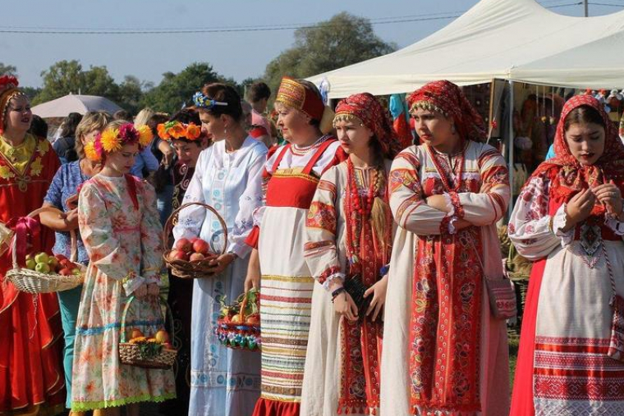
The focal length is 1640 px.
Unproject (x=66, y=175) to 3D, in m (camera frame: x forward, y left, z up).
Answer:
(10.82, 1.62, 0.22)

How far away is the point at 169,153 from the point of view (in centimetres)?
1272

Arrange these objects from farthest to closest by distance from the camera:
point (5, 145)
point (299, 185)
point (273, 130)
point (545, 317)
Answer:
point (273, 130) → point (5, 145) → point (299, 185) → point (545, 317)

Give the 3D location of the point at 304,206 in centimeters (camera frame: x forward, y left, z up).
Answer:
(858, 4, 1)

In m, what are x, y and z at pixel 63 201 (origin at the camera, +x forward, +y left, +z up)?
(10.72, 1.62, 0.04)

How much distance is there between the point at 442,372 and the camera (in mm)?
7278

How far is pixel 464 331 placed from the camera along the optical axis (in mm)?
7278

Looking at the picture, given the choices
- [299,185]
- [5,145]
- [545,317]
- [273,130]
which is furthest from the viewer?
[273,130]

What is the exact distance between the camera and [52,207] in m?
10.7

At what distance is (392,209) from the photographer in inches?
295

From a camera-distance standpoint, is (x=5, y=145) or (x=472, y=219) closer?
(x=472, y=219)

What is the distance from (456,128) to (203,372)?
2827 millimetres

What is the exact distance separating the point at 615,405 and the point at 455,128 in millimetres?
1559

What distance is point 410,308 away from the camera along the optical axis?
7465mm

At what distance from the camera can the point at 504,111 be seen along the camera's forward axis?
21.5 metres

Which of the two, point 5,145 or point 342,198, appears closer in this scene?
point 342,198

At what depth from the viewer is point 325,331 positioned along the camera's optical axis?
800 cm

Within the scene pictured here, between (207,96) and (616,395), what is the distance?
3795 mm

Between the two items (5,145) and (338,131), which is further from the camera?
(5,145)

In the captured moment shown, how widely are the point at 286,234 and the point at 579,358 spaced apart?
2.23m

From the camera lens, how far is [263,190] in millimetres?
9436

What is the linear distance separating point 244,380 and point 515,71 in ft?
37.1

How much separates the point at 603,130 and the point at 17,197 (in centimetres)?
547
